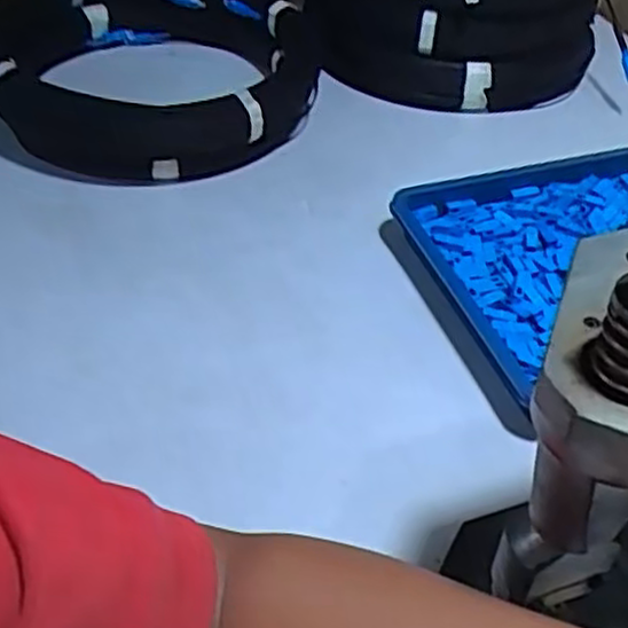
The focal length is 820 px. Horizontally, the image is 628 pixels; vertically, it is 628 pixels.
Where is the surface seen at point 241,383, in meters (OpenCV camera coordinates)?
(-0.048, 0.046, 0.548)

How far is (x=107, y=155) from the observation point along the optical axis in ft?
2.20

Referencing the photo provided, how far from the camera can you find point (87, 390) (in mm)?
558

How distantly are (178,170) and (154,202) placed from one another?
35 millimetres

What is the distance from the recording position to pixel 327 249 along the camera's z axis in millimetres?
665

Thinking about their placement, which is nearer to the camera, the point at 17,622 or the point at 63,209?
the point at 17,622

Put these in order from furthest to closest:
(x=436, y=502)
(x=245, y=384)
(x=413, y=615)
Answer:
(x=245, y=384), (x=436, y=502), (x=413, y=615)

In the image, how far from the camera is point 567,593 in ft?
1.13

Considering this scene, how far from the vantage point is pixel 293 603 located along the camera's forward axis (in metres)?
0.33

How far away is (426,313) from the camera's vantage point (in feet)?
1.96

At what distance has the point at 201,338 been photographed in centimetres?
58.1

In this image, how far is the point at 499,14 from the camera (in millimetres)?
757

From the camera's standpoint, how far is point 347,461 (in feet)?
1.67

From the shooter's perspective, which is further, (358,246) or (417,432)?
(358,246)

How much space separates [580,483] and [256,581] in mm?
143

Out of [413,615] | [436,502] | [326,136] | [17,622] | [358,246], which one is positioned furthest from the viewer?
[326,136]

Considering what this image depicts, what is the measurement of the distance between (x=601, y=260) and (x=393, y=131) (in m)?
0.55

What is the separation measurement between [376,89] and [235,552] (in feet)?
1.88

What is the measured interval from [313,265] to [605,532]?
0.37m

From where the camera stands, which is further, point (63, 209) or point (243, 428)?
point (63, 209)

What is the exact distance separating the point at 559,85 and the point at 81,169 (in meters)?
0.47

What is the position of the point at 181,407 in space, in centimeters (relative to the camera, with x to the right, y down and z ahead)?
(-8.6, 6.1, 53.6)

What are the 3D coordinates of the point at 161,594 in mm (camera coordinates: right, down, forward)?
(-58, 107, 314)
